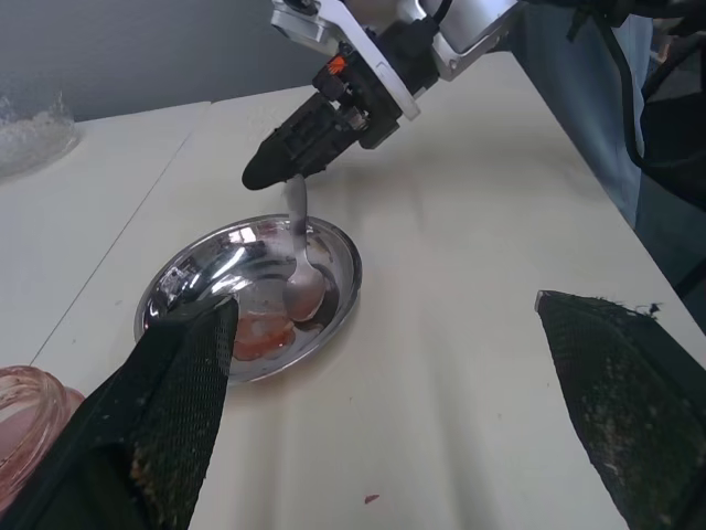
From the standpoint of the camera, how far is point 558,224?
28.2 cm

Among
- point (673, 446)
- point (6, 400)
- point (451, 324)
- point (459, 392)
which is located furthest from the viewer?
point (451, 324)

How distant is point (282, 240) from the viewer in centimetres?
29.6

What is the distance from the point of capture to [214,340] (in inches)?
3.37

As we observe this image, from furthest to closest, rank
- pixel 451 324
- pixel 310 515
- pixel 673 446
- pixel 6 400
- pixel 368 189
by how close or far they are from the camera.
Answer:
pixel 368 189 > pixel 451 324 > pixel 310 515 > pixel 6 400 > pixel 673 446

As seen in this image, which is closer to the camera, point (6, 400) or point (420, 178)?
point (6, 400)

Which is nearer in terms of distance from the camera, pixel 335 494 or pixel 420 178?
pixel 335 494

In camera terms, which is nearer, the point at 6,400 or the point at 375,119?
the point at 6,400

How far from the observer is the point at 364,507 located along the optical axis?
179mm

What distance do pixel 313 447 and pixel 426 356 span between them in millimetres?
72

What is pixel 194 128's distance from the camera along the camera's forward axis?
0.522 m

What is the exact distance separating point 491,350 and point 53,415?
0.191m

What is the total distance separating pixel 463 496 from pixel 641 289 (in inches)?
5.88

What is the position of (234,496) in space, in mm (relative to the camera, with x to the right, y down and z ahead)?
(-54, 103, 192)

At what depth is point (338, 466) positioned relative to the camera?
19.4 cm

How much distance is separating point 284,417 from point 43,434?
0.101 m

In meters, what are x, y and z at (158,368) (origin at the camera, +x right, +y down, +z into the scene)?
(-0.030, 0.015, 0.065)

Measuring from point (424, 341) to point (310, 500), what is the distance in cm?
9.6

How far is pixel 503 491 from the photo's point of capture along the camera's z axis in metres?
0.173

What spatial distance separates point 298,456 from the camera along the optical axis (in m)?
0.200

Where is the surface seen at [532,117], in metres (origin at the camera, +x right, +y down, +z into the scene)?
(0.160, -0.135, 0.391)

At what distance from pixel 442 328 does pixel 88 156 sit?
1.622 feet

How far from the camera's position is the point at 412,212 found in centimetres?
31.7
